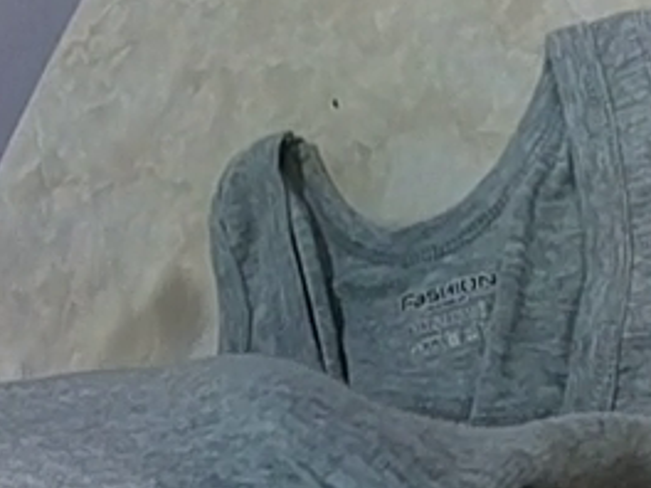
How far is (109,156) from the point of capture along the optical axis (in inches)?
17.42

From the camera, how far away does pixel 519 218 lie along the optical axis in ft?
0.89

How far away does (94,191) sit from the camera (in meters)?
0.44

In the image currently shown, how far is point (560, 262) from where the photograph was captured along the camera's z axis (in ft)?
0.85

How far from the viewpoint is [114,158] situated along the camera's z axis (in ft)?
1.44

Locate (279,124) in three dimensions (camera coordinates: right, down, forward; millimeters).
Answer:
(-20, -51, 360)

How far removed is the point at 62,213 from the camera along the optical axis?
0.46 m

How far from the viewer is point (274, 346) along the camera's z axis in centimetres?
32.5

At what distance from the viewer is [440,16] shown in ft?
1.04

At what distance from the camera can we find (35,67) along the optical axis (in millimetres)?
559

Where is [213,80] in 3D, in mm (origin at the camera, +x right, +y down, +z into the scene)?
(-55, -79, 402)

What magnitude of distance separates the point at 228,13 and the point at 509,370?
242 mm

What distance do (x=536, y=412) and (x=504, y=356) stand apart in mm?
22

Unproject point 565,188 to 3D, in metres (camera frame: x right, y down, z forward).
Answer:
(0.077, -0.017, 0.263)

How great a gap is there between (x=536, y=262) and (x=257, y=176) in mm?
125

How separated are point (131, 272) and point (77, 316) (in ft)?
0.15

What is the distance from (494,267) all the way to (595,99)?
0.06 meters
